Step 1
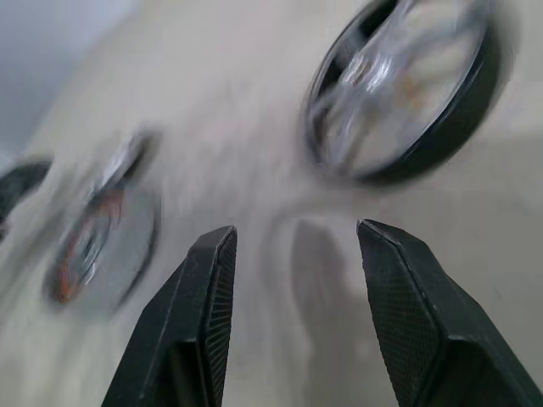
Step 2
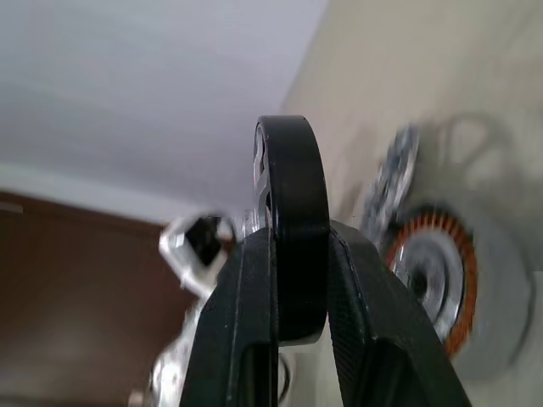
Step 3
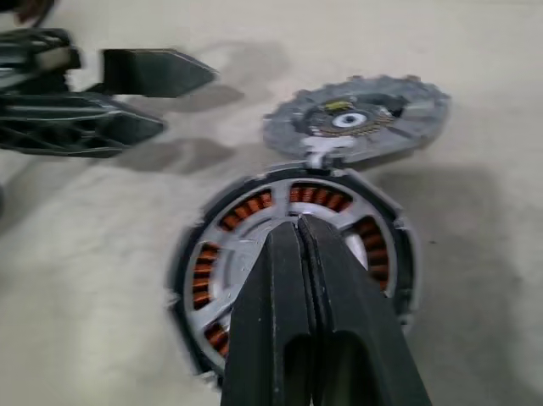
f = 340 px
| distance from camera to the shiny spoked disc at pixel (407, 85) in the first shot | 13 centimeters. |
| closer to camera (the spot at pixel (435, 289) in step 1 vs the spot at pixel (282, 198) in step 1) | The spot at pixel (435, 289) in step 1. |
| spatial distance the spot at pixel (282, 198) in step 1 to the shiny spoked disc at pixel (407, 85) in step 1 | 7 centimeters. |
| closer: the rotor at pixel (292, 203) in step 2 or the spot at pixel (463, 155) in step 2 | The rotor at pixel (292, 203) in step 2. |
